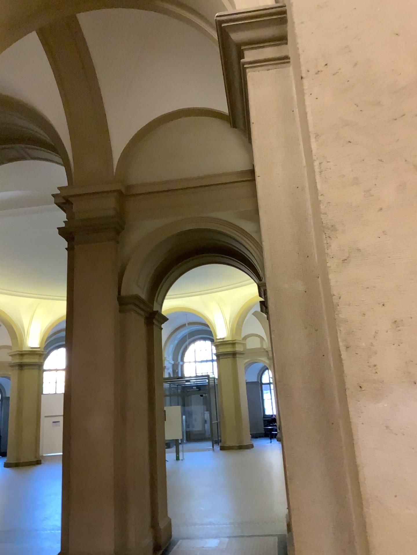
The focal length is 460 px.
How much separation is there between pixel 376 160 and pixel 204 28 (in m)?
0.99

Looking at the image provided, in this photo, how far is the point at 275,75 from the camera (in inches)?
71.0

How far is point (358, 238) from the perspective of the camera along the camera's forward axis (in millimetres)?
1396

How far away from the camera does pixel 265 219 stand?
167 centimetres

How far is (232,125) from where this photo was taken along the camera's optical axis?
2.12 meters

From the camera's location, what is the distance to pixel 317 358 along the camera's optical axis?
59.0 inches

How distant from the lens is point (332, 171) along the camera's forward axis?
147cm

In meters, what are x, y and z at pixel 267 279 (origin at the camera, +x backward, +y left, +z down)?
(-1.62, -0.21, 0.03)

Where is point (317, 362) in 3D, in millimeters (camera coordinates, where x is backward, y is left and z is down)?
(-1494, -354, 293)

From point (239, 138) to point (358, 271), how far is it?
1.02 meters

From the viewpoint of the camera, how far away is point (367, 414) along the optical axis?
127 centimetres

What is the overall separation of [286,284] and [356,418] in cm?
49

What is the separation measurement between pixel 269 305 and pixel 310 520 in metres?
0.67

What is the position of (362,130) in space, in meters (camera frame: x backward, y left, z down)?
(-1.49, -0.50, -0.46)

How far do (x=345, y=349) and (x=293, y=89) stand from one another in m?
1.00

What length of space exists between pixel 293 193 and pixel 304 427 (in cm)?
80

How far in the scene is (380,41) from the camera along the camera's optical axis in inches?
61.8

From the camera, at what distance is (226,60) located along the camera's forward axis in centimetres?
192
